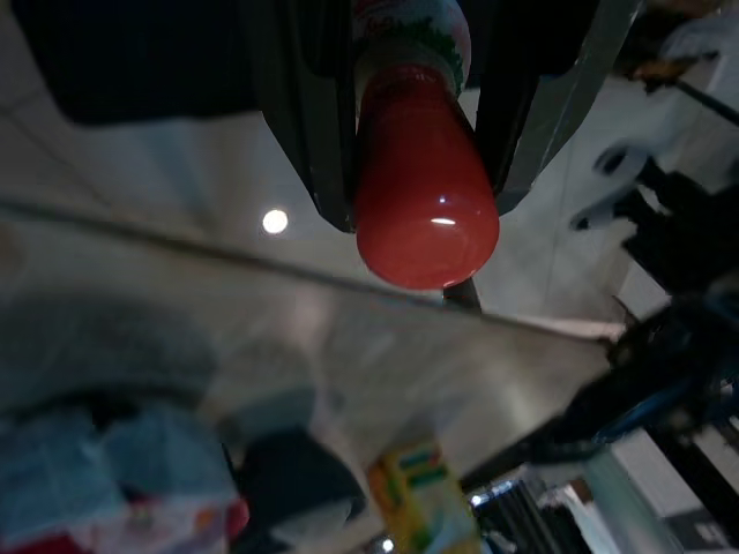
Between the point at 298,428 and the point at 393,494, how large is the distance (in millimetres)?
185

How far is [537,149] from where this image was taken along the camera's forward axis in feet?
0.249

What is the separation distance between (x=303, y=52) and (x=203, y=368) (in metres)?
0.211

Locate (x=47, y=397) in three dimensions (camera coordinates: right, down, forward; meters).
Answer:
(-0.149, 0.052, 0.211)

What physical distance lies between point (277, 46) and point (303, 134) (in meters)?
0.014

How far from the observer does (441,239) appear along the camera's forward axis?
7.5 cm

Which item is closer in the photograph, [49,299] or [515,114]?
[515,114]

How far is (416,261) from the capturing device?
0.079 meters

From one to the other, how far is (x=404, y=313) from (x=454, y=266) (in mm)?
200

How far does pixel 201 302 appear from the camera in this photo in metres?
0.203

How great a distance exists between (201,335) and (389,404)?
21.3cm

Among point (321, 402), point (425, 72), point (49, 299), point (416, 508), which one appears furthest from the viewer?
point (416, 508)

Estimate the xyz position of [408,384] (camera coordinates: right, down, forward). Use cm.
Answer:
(3.2, 8.1, 37.3)

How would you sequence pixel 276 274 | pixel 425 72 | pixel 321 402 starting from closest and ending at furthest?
1. pixel 425 72
2. pixel 276 274
3. pixel 321 402

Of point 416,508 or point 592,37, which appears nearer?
point 592,37

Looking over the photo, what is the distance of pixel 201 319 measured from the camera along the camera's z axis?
21.1 centimetres

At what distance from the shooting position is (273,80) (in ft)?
0.212

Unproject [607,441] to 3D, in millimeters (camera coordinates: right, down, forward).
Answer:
(104, 68, 198)

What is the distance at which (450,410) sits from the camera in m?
0.473

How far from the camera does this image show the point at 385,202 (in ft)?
0.244

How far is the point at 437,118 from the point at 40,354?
191mm

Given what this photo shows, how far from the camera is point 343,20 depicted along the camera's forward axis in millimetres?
64

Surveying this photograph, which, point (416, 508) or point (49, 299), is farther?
point (416, 508)
